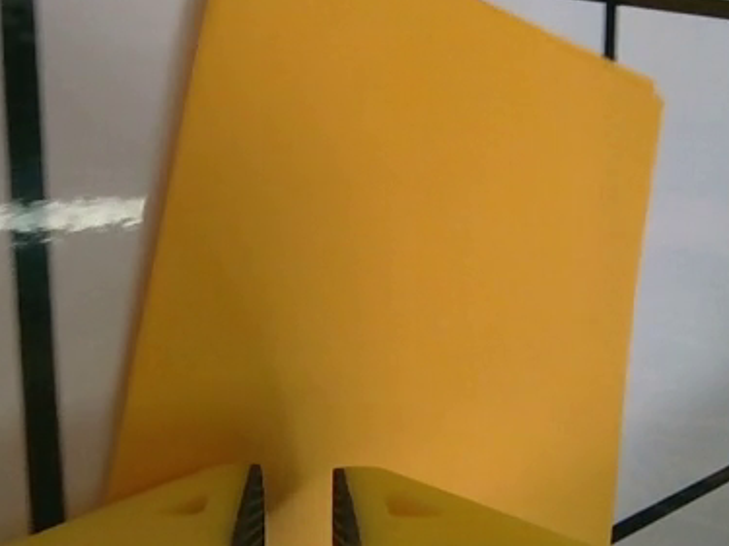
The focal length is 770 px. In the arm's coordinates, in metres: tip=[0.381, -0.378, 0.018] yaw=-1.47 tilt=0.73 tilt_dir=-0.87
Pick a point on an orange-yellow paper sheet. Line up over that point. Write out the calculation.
Orange-yellow paper sheet: at (393, 282)
Going straight down, the gripper lands at: (270, 483)
Gap right in the image ~ 0.021 m
Gap up in the image ~ 0.024 m
Image right, in the arm's axes = (cos(yaw), sin(yaw)) = (cos(-1.47), sin(-1.47)) = (0.101, -0.995)
Image up, in the arm's axes = (-sin(yaw), cos(yaw)) = (0.995, 0.101)
Move = gap right * image right + gap up * image up = 0.021 * (0.101, -0.995) + 0.024 * (0.995, 0.101) = (0.026, -0.018) m
Target = tip + move = (0.381, -0.378) + (0.026, -0.018) = (0.407, -0.396) m
Length of the move = sqrt(0.026**2 + (-0.018)**2) = 0.032 m
Lined up before the move (within 0.02 m)? 0.032 >= 0.02, so no
